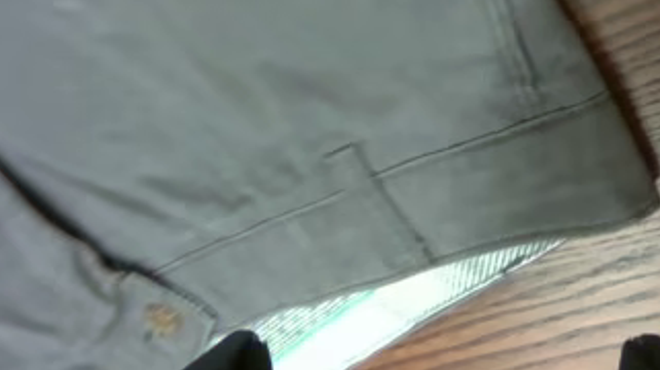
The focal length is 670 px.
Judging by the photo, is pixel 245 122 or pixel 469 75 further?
pixel 245 122

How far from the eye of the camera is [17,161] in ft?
0.966

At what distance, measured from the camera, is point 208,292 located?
28.7 centimetres

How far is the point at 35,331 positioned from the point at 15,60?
0.141 metres

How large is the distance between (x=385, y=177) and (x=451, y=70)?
0.047 m

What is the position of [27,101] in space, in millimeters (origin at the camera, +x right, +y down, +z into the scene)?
(-114, -33, 275)

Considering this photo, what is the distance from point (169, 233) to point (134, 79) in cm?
6.5

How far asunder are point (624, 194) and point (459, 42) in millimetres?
66

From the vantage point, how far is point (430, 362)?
259 millimetres

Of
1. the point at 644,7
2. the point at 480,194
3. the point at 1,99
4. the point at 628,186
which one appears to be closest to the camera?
the point at 644,7

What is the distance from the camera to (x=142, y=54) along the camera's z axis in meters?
0.241

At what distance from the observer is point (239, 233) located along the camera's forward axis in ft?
0.865

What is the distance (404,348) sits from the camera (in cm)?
26.1

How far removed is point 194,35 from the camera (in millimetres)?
228

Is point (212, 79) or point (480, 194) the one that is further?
point (212, 79)

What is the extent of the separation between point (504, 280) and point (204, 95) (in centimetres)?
12.2

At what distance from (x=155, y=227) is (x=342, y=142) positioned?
97 millimetres

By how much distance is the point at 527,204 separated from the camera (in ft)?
0.656

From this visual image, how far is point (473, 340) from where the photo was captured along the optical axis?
0.245 metres

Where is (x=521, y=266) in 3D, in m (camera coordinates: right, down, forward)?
(0.064, 0.027, 0.220)

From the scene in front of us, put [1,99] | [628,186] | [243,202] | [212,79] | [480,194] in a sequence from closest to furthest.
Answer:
1. [628,186]
2. [480,194]
3. [212,79]
4. [243,202]
5. [1,99]

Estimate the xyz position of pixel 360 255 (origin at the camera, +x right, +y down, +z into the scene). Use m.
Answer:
(0.012, 0.025, 0.245)
